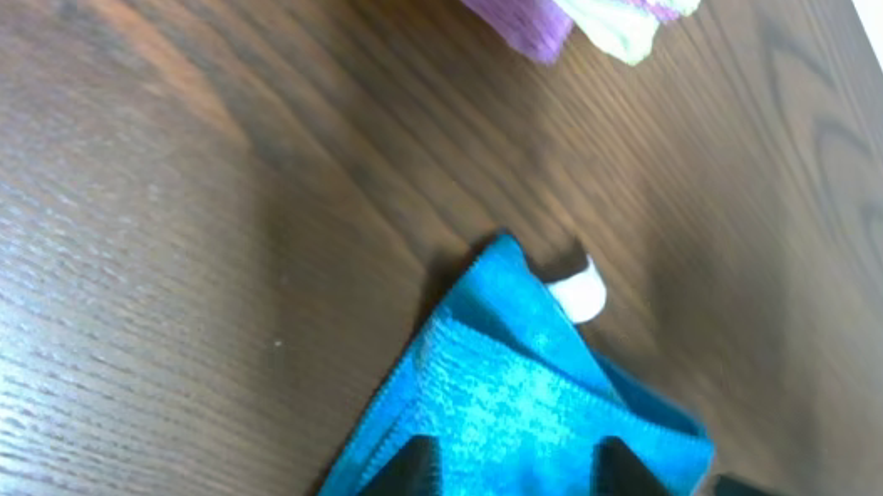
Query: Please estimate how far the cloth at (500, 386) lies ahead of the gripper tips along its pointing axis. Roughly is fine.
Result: roughly 0.09 meters
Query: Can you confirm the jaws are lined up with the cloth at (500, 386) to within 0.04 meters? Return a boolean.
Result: false
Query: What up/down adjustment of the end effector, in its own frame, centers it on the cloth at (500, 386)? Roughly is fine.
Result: down 0.06 meters
